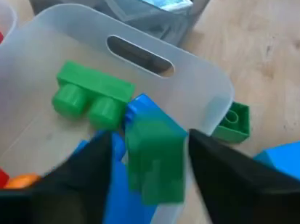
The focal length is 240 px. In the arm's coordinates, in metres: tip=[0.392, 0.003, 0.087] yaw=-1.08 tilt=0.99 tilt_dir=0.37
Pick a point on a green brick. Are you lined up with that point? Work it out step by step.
Green brick: at (155, 159)
Spot straight below the gripper: (148, 136)
Error right in the picture ≈ 0.000 m
Error up in the picture ≈ -0.015 m
Picture right, in the arm's axes = (cos(yaw), sin(yaw)) = (cos(-1.08), sin(-1.08)) = (0.471, -0.882)
Picture up, in the arm's axes = (-sin(yaw), cos(yaw)) = (0.882, 0.471)
Move = error right × picture right + error up × picture up = 0.000 × (0.471, -0.882) + (-0.015) × (0.882, 0.471) = (-0.013, -0.007) m
Goal = tip + move = (0.392, 0.003) + (-0.013, -0.007) = (0.379, -0.004) m
Distance to move = √((-0.013)² + (-0.007)²) = 0.015 m
Lined up (within 0.02 m)? 0.015 < 0.02, so yes
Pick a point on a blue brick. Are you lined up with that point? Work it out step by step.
Blue brick: at (146, 108)
Spot straight below the gripper: (148, 136)
Error right in the picture ≈ 0.014 m
Error up in the picture ≈ 0.052 m
Picture right, in the arm's axes = (cos(yaw), sin(yaw)) = (cos(-1.08), sin(-1.08)) = (0.471, -0.882)
Picture up, in the arm's axes = (-sin(yaw), cos(yaw)) = (0.882, 0.471)
Move = error right × picture right + error up × picture up = 0.014 × (0.471, -0.882) + 0.052 × (0.882, 0.471) = (0.052, 0.012) m
Goal = tip + move = (0.392, 0.003) + (0.052, 0.012) = (0.444, 0.015) m
Distance to move = √(0.052² + 0.012²) = 0.053 m
Lined up (within 0.02 m)? 0.053 ≥ 0.02, so no
